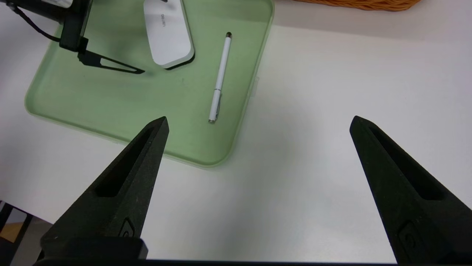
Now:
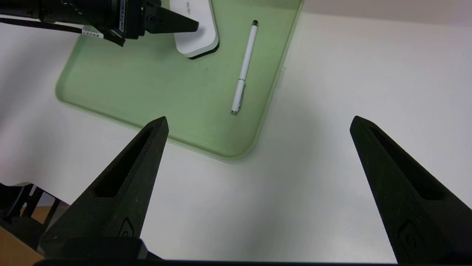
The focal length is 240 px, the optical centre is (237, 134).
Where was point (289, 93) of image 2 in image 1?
[263, 101]
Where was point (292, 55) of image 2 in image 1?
[265, 65]
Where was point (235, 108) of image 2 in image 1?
[212, 117]
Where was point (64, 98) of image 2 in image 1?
[36, 110]
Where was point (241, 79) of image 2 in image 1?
[217, 89]
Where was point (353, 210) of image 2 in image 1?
[324, 208]
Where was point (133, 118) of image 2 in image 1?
[111, 129]
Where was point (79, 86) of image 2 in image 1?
[51, 97]
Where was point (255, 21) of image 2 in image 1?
[229, 33]
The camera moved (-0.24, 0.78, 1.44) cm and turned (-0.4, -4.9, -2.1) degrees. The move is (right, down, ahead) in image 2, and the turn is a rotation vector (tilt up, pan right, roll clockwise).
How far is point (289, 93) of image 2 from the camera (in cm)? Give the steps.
Match in image 1: (263, 101)
Lens distortion: small
Corrected for the turn = (263, 101) rotated by (0.4, 4.9, 2.1) degrees = (285, 100)
Shift in y = 100 - 93 = 7 px, too small to triangulate
Depth ~ 30.3 cm
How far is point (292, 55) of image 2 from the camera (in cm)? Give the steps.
Match in image 1: (265, 65)
Lens distortion: small
Corrected for the turn = (265, 65) rotated by (0.4, 4.9, 2.1) degrees = (289, 64)
Shift in y = 64 - 55 = 9 px, too small to triangulate
Depth ~ 31.4 cm
